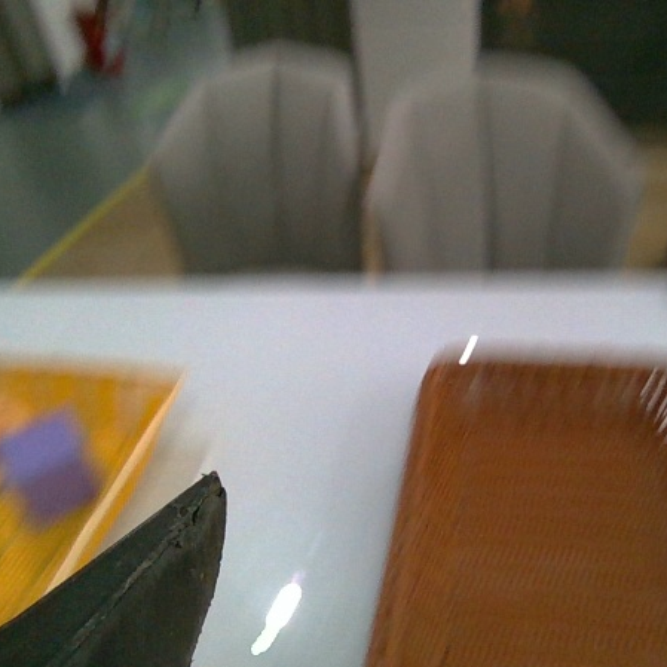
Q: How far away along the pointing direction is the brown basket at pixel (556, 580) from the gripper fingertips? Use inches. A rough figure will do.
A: Approx. 8 in.
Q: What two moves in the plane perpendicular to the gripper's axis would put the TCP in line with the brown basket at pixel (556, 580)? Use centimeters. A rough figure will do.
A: You'd move 8 cm to the right and 26 cm down.
